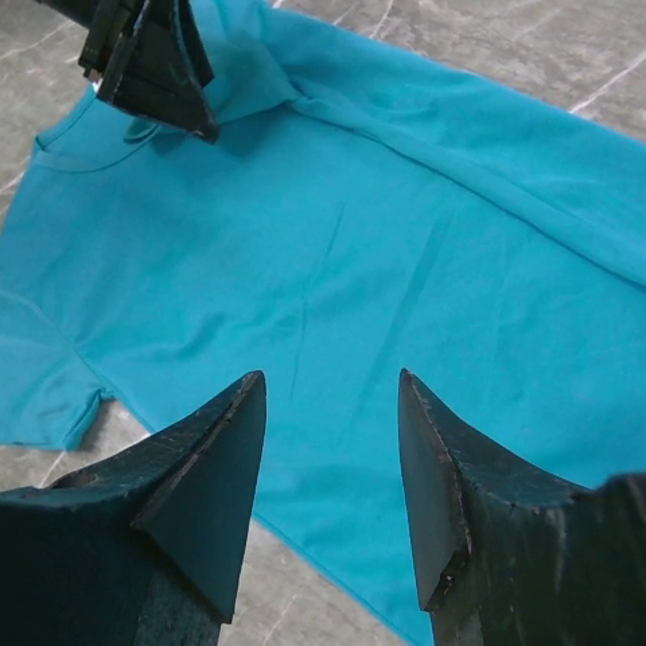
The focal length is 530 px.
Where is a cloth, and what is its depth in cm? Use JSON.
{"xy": [389, 211], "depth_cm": 38.9}
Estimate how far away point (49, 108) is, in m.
0.49
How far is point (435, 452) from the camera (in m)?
0.09
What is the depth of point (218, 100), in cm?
43.8
